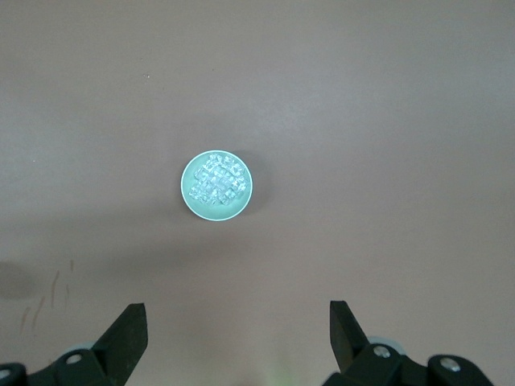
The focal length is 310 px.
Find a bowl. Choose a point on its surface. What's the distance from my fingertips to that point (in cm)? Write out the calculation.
Where the fingertips would meet: at (238, 307), depth ≈ 16.4 cm
Bowl: at (192, 202), depth ≈ 60.7 cm
Forward = object depth − fingertip depth = 60.7 − 16.4 = 44.3 cm
Right of the fingertips ≈ -11.9 cm
Down from the fingertips ≈ -4.4 cm
Straight-line distance = √(forward² + right² + down²) = √(44.3² + (-11.9)² + (-4.4)²) = 46.1 cm
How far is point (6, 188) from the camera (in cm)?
62.1
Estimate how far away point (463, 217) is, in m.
0.68
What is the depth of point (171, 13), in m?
0.59
